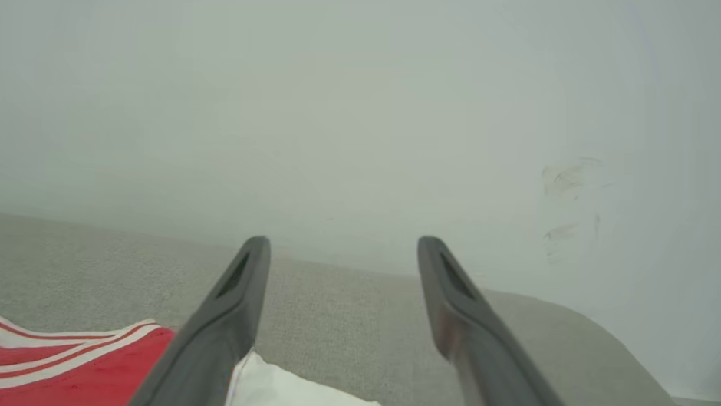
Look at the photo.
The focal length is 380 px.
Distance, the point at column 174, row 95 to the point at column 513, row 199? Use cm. 55 centimeters
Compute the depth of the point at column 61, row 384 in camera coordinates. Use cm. 20 centimeters
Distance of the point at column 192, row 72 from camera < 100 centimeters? yes
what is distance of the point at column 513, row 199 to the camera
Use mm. 601 millimeters
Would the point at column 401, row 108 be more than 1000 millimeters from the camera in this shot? no
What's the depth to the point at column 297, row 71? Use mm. 545 millimeters
